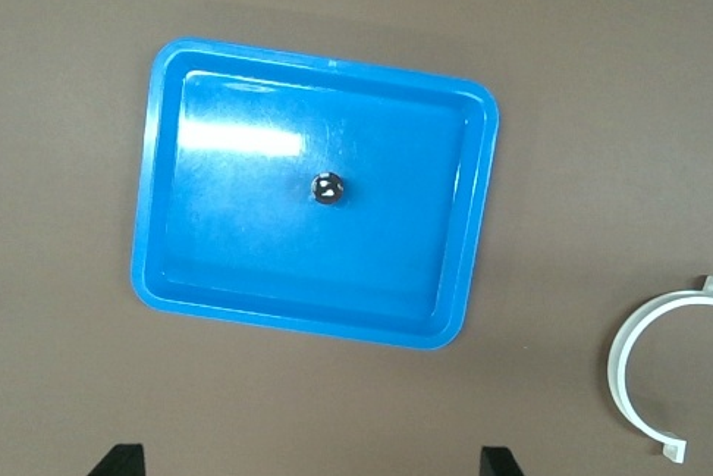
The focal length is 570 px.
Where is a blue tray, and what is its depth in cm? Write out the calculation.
Position in the image: (459, 315)
Endpoints: (141, 169), (482, 220)
Apparent size = √((482 - 141)² + (220 - 169)²) = 345 px
Actual size ≈ 33.6 cm
Depth = focal length × actual size / apparent size = 570 × 33.6 / 345 = 55.5 cm
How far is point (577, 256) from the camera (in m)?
0.588
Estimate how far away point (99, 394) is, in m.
0.603
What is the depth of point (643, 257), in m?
0.589
